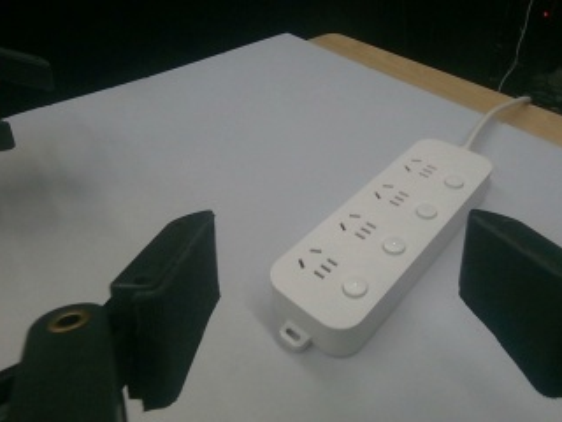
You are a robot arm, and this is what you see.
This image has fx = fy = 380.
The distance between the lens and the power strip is 0.23 metres.
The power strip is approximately 0.07 metres in width.
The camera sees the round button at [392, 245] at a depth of 0.25 metres.
